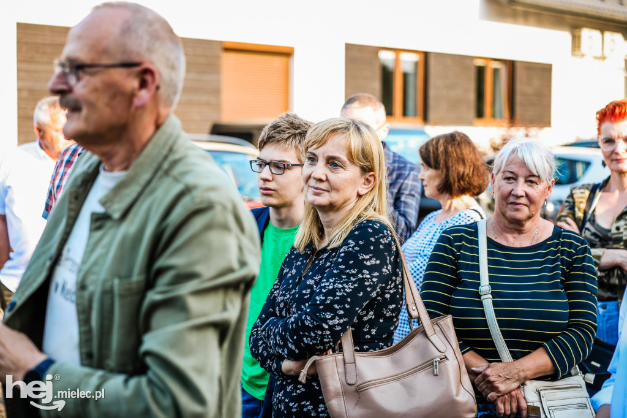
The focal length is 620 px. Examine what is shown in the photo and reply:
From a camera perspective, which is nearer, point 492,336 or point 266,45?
point 492,336

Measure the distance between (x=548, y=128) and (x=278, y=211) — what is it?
64.7 feet

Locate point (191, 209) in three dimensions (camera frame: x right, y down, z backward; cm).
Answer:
(-28, 0, -144)

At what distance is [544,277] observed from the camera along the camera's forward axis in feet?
9.80

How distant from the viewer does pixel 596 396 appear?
3.07 m

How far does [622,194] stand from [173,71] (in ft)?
12.1

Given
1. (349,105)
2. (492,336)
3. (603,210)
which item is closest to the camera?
(492,336)

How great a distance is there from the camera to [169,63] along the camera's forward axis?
61.7 inches

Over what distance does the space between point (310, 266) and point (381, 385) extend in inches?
21.4

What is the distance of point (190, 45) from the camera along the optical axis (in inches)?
562

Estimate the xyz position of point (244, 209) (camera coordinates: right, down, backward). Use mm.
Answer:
(-173, 2, -1554)

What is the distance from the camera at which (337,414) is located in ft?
7.32

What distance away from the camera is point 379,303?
2367 mm

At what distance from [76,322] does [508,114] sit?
67.7ft

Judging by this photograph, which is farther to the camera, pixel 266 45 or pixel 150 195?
pixel 266 45

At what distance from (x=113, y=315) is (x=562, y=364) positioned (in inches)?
85.6

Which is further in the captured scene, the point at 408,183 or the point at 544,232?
the point at 408,183

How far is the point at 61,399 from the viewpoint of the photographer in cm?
141

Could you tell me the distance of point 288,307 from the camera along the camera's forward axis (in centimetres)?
247

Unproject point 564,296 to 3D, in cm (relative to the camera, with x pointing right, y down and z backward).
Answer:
(119, 41, -296)

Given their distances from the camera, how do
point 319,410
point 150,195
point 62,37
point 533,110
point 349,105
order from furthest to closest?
1. point 533,110
2. point 62,37
3. point 349,105
4. point 319,410
5. point 150,195

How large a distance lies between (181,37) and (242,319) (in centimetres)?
1350

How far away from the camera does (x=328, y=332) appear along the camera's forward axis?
2223mm
